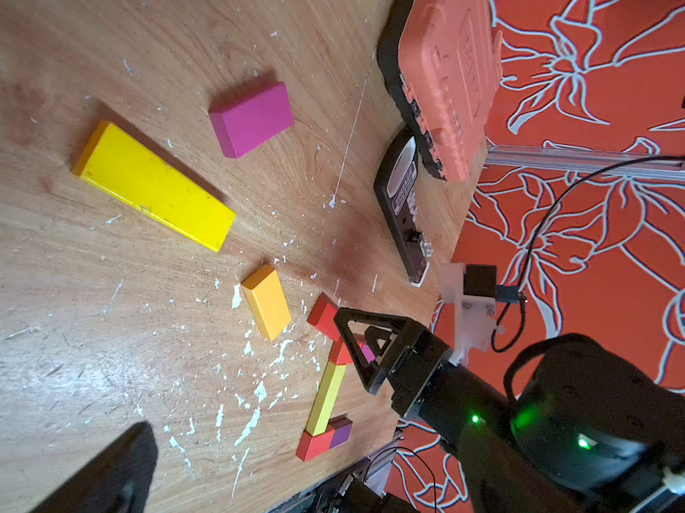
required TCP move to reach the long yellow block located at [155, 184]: left: 8.4 cm, then up: 4.5 cm, then forward: 11.1 cm
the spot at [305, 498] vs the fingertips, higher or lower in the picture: lower
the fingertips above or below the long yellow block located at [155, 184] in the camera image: below
